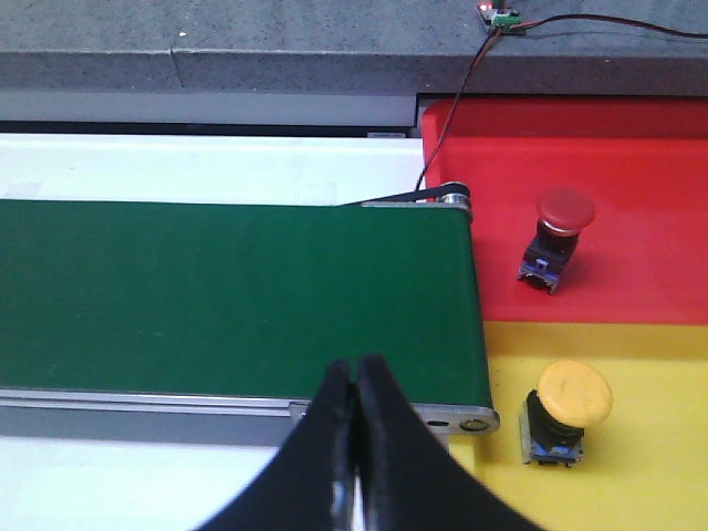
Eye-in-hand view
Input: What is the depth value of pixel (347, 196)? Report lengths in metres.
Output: 0.497 metres
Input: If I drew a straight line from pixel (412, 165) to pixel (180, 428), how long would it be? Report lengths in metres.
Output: 0.312 metres
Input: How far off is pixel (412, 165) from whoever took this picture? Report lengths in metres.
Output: 0.524 metres
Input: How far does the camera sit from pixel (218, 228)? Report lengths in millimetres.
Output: 380 millimetres
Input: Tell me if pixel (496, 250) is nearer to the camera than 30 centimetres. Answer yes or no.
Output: no
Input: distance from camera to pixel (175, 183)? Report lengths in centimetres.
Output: 51.3 centimetres
